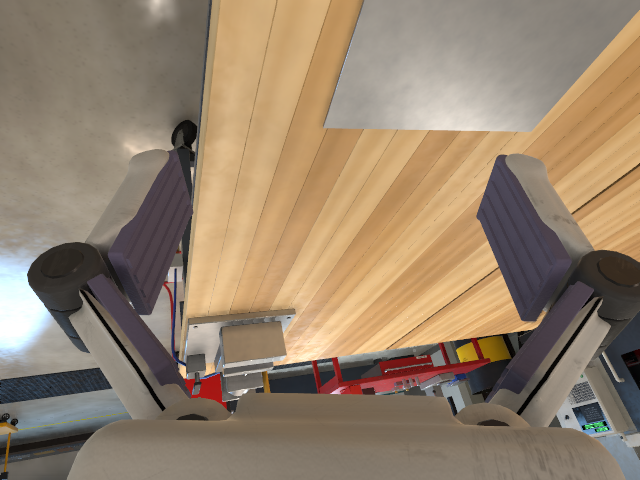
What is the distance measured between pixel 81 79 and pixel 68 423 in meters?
6.364

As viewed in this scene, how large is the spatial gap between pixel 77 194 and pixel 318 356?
4.730ft

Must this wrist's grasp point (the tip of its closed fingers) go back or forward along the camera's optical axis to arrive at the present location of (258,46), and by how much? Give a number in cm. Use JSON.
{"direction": "forward", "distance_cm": 24.7}

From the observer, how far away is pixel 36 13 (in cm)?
129.6

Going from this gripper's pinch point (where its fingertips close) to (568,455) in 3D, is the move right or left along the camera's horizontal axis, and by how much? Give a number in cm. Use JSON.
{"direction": "right", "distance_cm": 2.6}

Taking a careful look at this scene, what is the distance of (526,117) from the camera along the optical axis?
54.6 centimetres

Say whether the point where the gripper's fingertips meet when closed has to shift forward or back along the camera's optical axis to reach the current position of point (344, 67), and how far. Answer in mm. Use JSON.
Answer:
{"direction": "forward", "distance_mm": 282}

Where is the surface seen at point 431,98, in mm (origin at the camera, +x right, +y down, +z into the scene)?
(127, -161, 480)

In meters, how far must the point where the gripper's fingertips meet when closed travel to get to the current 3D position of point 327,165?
0.424

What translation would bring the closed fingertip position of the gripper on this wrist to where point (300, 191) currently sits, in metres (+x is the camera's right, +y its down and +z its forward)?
(-0.032, -0.050, 0.455)

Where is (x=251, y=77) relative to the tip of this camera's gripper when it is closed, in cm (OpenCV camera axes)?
(-7.1, -14.0, 27.4)

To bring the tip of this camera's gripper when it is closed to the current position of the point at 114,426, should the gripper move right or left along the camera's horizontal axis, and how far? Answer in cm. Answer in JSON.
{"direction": "left", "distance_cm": 3.2}

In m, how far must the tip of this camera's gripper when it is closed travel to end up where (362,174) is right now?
0.459

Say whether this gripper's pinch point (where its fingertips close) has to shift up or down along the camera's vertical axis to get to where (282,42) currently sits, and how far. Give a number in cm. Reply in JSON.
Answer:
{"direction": "up", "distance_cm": 16.2}

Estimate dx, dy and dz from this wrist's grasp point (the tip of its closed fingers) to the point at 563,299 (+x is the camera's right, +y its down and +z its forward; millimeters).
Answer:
(46, 30, -48)

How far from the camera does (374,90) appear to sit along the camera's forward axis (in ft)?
1.481

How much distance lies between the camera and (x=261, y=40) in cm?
37.7

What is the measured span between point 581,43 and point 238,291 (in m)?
0.666

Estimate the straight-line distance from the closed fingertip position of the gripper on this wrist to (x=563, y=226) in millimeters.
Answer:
65

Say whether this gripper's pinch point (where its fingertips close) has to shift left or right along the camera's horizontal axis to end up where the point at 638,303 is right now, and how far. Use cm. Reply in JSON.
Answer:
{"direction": "right", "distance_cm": 6.1}
